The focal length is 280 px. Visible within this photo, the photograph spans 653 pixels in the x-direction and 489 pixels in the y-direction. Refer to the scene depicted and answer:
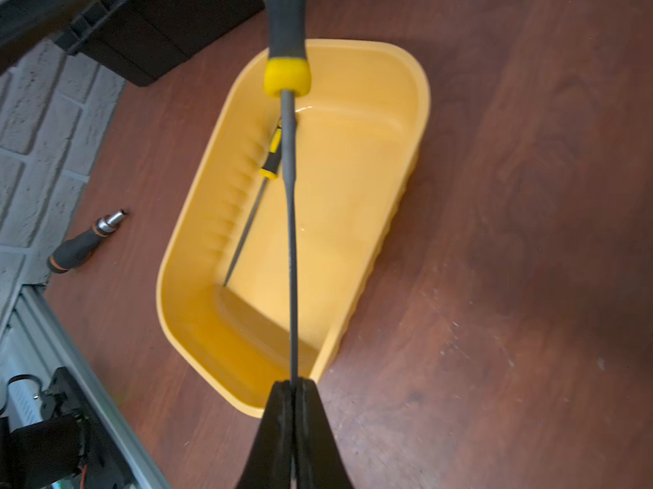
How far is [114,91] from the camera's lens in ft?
1.44

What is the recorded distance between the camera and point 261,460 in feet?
0.19

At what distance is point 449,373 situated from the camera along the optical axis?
0.20 metres

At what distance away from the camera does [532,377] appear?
185 mm

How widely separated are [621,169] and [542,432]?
152 mm

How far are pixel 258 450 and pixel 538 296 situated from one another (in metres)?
0.19

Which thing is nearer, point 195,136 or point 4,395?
point 195,136

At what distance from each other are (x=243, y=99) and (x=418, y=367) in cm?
24.3

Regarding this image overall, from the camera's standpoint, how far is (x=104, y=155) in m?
0.43

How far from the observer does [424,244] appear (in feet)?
0.72

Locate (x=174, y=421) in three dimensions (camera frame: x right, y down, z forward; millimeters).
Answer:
(-161, 173, 281)

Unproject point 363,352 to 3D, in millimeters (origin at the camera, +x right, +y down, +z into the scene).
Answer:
(27, 77, 222)

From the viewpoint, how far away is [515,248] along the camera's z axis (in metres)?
0.20

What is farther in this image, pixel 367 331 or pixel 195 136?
pixel 195 136

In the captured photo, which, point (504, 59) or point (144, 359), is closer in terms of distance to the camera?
point (504, 59)

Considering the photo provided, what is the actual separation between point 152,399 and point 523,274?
366 millimetres

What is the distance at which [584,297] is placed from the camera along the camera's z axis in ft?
0.60

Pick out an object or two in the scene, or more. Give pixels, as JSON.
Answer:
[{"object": "held file", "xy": [290, 219]}]
